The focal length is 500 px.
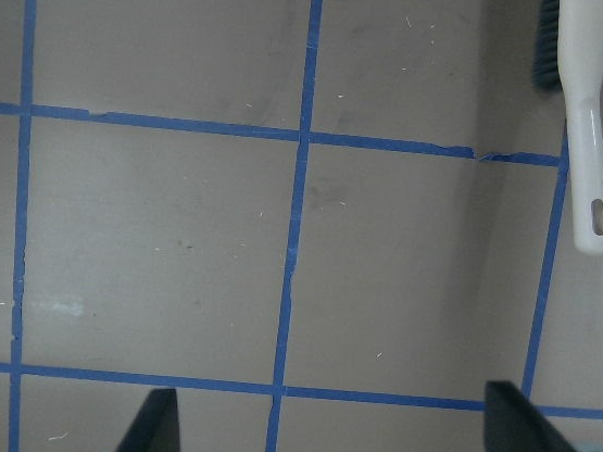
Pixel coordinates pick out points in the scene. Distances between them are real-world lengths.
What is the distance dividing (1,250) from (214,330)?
205 millimetres

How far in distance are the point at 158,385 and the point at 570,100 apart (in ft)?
1.42

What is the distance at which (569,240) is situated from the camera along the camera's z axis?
1.541 ft

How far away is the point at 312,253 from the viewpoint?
461 millimetres

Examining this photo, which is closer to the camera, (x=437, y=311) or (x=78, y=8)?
(x=78, y=8)

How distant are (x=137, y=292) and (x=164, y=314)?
3.2cm

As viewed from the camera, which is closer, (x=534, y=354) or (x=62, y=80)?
(x=62, y=80)

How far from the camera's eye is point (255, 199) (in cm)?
45.1

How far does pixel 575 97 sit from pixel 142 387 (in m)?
0.45

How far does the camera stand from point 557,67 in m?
0.44

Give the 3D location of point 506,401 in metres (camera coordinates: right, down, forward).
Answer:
(0.054, 0.046, 0.134)

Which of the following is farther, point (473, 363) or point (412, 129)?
point (473, 363)

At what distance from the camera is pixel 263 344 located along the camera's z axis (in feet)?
1.55

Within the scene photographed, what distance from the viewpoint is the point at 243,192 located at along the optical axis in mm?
449

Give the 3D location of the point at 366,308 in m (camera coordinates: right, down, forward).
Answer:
(0.060, 0.076, 0.471)

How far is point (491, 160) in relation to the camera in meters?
0.46

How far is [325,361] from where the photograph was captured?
47.8 centimetres

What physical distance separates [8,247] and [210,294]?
186 mm

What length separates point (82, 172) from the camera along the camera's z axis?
1.444 ft

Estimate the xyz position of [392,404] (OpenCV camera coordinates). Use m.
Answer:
(0.087, 0.171, 0.488)

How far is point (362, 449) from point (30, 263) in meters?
0.36
